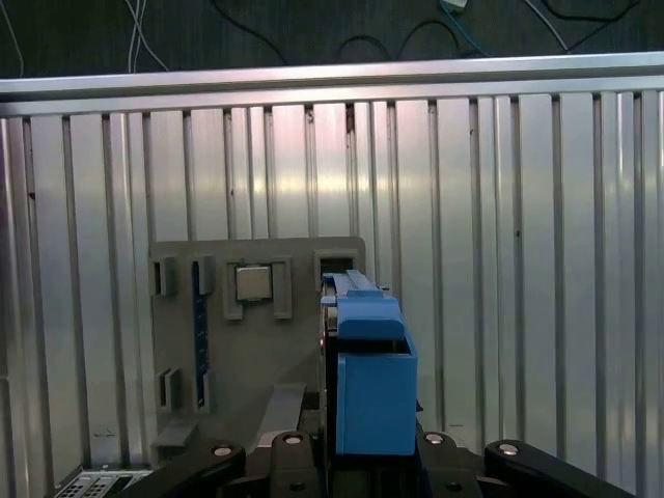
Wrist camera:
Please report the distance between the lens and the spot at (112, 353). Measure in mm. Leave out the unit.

409

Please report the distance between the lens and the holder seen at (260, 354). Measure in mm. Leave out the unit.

400

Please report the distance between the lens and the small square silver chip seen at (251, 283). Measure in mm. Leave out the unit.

388

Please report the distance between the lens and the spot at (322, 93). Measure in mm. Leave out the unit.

399

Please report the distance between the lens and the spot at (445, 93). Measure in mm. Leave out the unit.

397

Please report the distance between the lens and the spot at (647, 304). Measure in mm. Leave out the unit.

404

